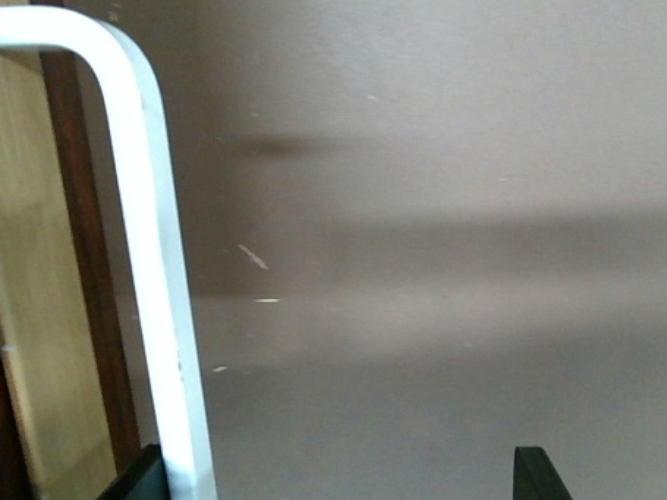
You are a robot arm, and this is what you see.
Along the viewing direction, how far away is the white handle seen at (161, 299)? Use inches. 5.2 inches
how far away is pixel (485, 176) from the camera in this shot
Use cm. 25.9 centimetres
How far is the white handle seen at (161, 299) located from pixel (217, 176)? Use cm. 15.5 centimetres
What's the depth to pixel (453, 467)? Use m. 0.298 metres
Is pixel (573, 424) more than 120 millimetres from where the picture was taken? yes
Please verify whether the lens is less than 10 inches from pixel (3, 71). yes
